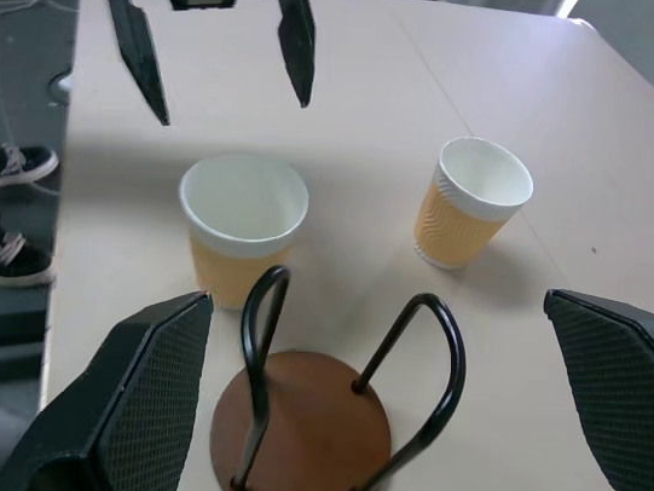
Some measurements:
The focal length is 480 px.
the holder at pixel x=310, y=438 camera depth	0.27 metres.
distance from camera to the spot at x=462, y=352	0.19 metres.
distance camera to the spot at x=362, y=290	0.36 metres.
